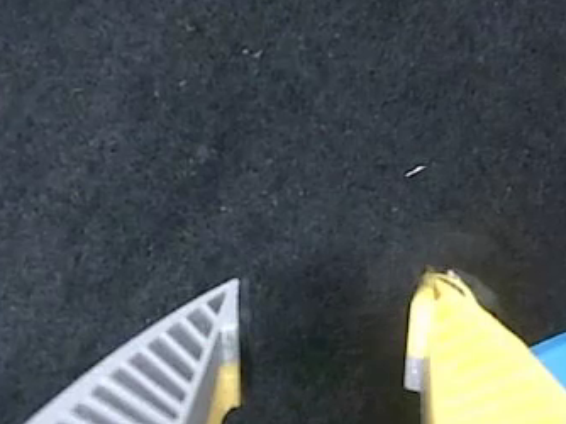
Pick the farther one: the spot at pixel x=353, y=407 or the spot at pixel x=163, y=338.
Measured from the camera, the farther of the spot at pixel x=353, y=407 and the spot at pixel x=163, y=338 is the spot at pixel x=353, y=407.

The spot at pixel x=90, y=333: less than 9 inches from camera? Write 1 for yes and 0 for no.
1

What depth would a depth sensor at the camera report for the spot at pixel x=219, y=151? A rough figure will do.
Seen from the camera, the spot at pixel x=219, y=151 lies at a depth of 6 inches.

How far off is the spot at pixel x=19, y=221 from whoever took this picture? A rough figure will do.
In camera coordinates, the spot at pixel x=19, y=221 has a depth of 6 inches.

Let me know the depth of the spot at pixel x=351, y=336. A rough figure will do.
In this image, the depth of the spot at pixel x=351, y=336 is roughly 6 inches.

Estimate the camera's range to the spot at pixel x=561, y=187. A rough figure will do.
Seen from the camera, the spot at pixel x=561, y=187 lies at a depth of 6 inches.

